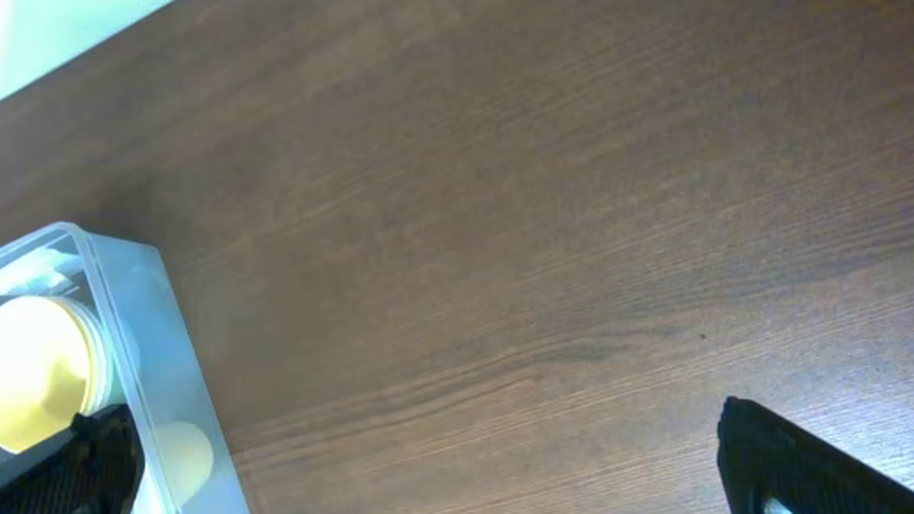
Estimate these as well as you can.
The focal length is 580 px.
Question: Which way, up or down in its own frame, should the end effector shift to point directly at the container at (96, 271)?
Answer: Down.

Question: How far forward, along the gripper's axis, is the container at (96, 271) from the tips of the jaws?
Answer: 11.2 in.

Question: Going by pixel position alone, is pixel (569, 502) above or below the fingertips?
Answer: Below.

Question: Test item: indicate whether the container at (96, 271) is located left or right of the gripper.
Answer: Left.

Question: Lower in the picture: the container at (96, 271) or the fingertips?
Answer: The fingertips.

